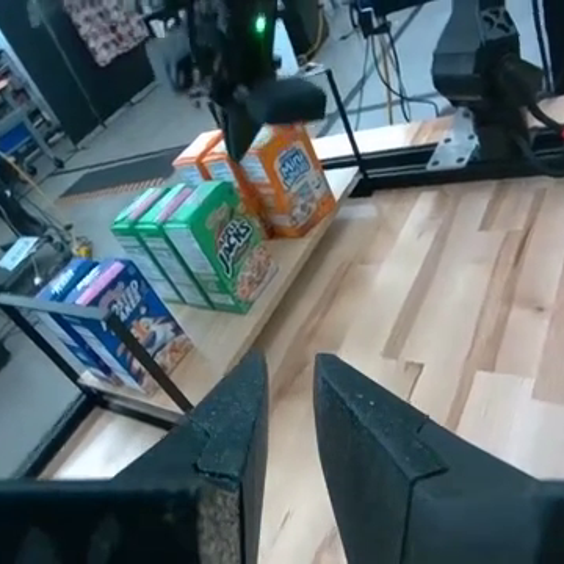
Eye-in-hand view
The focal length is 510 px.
Can the hand, opened 1.7 inches, get around the green cereal box at pixel [213, 229]?
Answer:
nope
Tell me the distance from the camera to the blue cereal box at pixel [116, 290]. [inches]
Answer:
Close to 18.3 inches.
How far from the camera would you say the orange box at pixel [282, 171] is (inches)?
Answer:
Somewhere near 22.0 inches.
